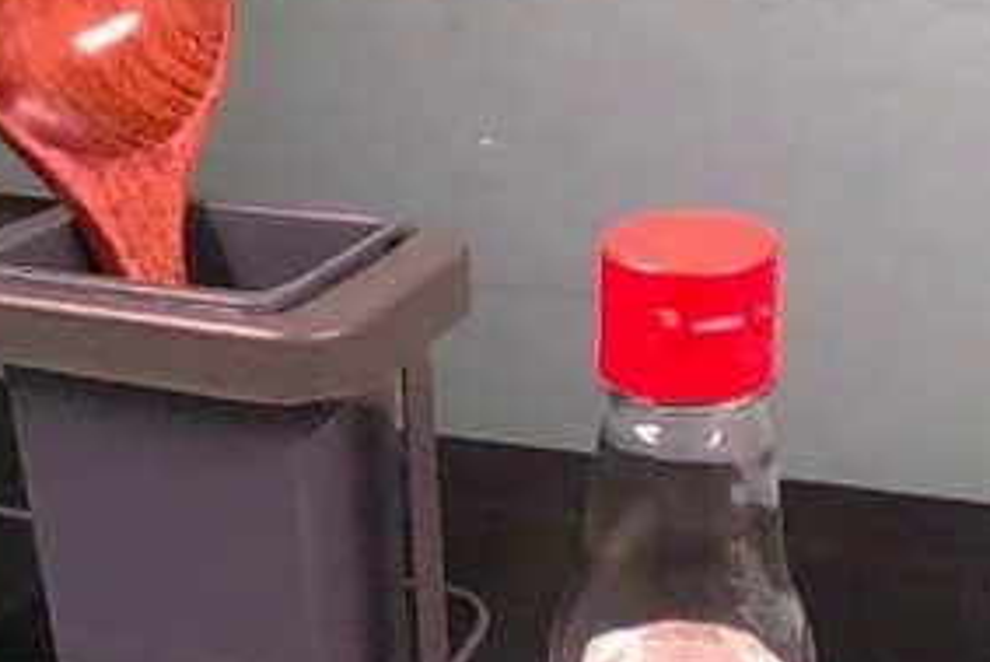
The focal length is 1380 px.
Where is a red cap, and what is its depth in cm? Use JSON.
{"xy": [690, 278], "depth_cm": 20.4}
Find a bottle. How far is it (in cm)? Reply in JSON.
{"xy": [683, 635], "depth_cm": 22.5}
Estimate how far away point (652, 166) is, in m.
0.80
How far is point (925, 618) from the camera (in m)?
0.42
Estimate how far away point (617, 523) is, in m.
0.23
